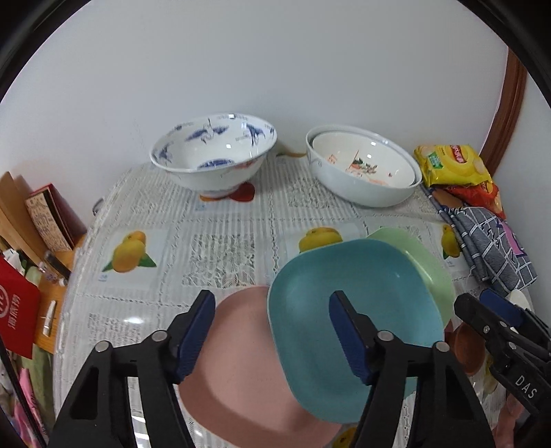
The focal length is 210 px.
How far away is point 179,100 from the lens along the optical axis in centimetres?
28.5

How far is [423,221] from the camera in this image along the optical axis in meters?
0.281

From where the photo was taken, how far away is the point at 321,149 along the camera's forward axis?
33.0cm

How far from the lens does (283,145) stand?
1.247ft

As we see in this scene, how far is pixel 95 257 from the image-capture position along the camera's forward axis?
8.70 inches

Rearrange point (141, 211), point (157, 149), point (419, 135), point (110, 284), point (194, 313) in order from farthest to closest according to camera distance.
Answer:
1. point (419, 135)
2. point (141, 211)
3. point (157, 149)
4. point (110, 284)
5. point (194, 313)

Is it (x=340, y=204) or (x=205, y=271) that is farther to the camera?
(x=340, y=204)

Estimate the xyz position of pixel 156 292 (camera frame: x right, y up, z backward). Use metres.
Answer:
(-0.127, -0.058, -0.202)

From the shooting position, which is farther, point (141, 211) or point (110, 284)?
point (141, 211)

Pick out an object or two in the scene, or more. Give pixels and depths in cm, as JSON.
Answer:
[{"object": "pink plastic plate", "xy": [240, 379], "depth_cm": 15.5}, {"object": "round table", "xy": [220, 206], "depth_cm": 28.5}, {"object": "teal squarish plastic plate", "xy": [378, 293], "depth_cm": 17.0}, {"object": "blue-and-white footed porcelain bowl", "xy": [214, 151], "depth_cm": 33.0}]

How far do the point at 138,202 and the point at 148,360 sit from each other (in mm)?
306

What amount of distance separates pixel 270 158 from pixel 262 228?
17.1 centimetres

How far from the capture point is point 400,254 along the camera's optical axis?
6.66 inches

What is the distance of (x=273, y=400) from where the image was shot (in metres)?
0.144

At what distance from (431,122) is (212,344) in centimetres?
58.5

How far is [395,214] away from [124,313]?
38.8cm

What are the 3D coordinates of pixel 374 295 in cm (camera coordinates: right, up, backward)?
(9.2, -5.0, -17.0)

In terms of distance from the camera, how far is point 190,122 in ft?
0.977
